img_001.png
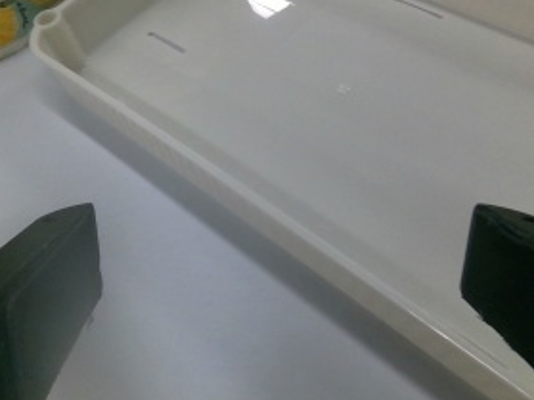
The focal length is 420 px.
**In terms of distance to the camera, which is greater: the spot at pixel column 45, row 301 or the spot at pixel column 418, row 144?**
the spot at pixel column 418, row 144

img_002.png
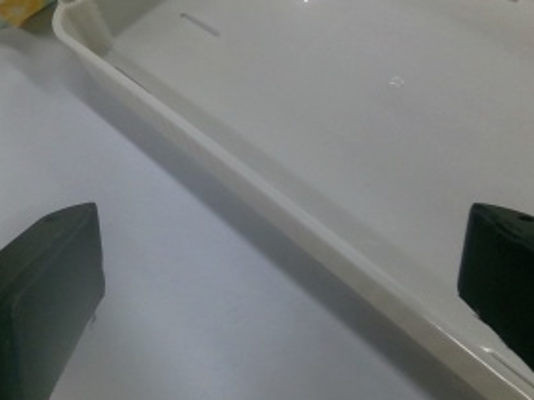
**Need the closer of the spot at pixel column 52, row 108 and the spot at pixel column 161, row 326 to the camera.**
the spot at pixel column 161, row 326

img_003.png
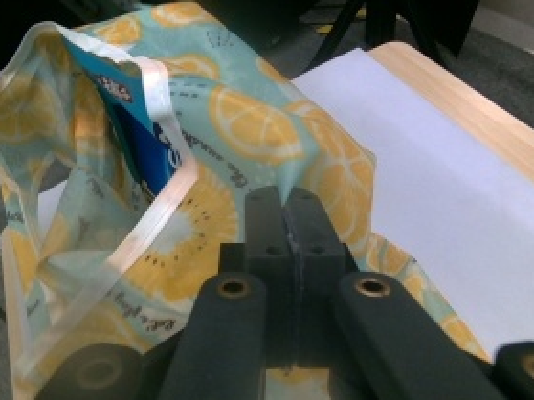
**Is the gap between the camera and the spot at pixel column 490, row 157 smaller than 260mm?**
no

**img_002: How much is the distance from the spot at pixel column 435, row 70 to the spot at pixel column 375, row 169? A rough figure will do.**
68mm

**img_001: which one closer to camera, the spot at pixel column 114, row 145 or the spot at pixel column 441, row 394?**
the spot at pixel column 441, row 394

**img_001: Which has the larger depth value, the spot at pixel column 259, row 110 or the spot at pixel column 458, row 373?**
the spot at pixel column 259, row 110

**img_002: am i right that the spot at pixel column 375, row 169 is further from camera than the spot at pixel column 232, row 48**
no

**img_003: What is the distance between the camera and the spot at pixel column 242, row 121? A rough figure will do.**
121mm

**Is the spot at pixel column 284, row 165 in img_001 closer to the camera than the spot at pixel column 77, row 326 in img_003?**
no

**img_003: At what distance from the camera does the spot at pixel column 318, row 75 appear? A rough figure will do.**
550mm

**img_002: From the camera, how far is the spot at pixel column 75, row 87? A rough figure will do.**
235mm

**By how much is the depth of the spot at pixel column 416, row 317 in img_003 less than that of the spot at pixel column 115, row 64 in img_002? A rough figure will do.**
174mm

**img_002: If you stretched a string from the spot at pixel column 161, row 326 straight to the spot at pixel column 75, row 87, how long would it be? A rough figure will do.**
151mm

